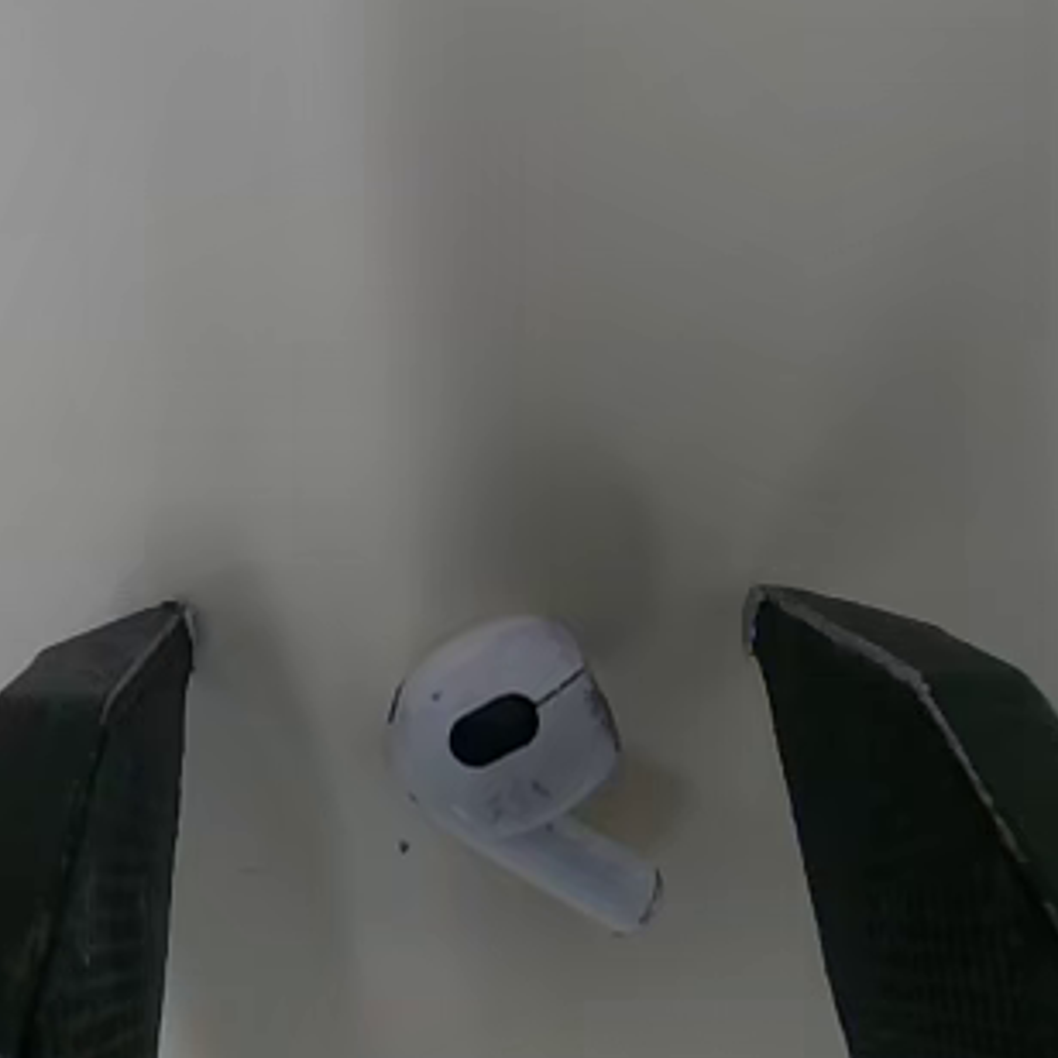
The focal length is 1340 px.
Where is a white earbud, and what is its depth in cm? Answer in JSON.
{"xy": [506, 729], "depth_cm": 9.9}
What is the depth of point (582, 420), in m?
0.097
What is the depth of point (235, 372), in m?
0.095
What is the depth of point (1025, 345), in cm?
9.5
